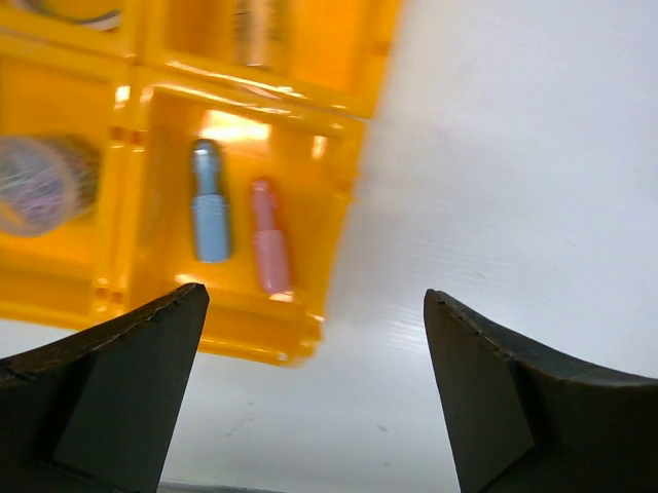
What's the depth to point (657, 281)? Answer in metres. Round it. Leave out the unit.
0.34
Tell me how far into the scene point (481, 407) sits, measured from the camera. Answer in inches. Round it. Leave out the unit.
4
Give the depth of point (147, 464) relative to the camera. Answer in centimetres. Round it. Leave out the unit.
11
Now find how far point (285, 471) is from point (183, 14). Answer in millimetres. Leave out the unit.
360
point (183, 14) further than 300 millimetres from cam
No
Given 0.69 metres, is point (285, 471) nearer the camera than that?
Yes
